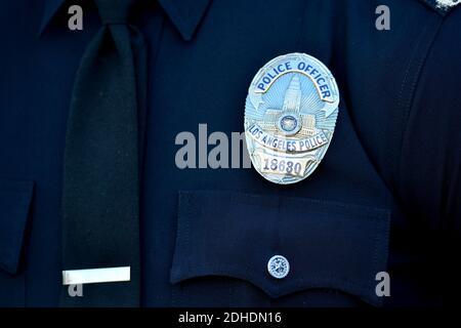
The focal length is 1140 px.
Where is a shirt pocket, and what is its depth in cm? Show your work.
Location: (268, 232)
Edge pixels: (176, 248), (385, 254)
Span in the image = √((385 − 176)² + (254 − 248)²) = 209 px
Physical span ≈ 12.2 cm
Depth = focal length × physical span / span in the image = 1140 × 12.2 / 209 = 66.5 cm
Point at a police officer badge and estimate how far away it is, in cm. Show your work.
Location: (290, 117)
Edge pixels: (279, 182), (301, 53)
Span in the image = √((301 − 279)² + (182 − 53)²) = 131 px
Physical span ≈ 7.7 cm
Depth = focal length × physical span / span in the image = 1140 × 7.7 / 131 = 67.0 cm
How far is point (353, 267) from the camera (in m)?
0.666
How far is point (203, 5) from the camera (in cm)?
69.7
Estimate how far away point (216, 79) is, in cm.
68.8
